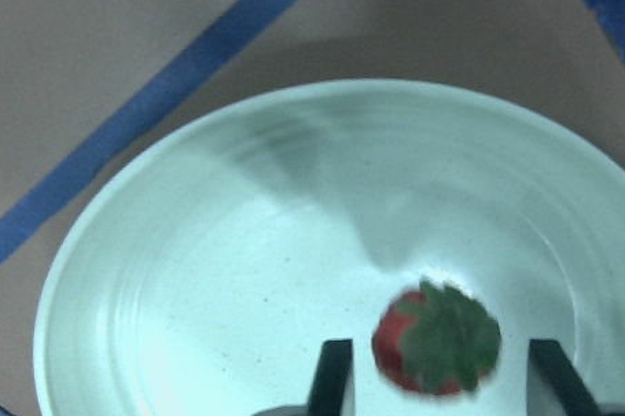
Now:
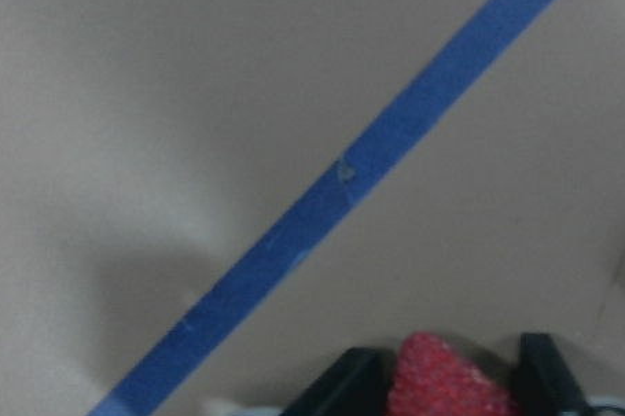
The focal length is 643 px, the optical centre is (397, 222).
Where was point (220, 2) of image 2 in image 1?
out of view
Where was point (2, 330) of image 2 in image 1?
out of view
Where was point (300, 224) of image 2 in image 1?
out of view
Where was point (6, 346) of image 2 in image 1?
out of view
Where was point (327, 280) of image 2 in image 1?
out of view
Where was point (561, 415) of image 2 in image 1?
on the gripper
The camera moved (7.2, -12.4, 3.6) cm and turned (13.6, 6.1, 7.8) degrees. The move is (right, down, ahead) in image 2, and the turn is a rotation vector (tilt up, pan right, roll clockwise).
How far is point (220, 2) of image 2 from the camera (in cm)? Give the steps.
Match in image 1: out of view, so can't triangulate
Depth ≈ 12.4 cm
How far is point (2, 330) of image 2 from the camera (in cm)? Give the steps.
Match in image 1: out of view, so can't triangulate
Depth ≈ 12.8 cm
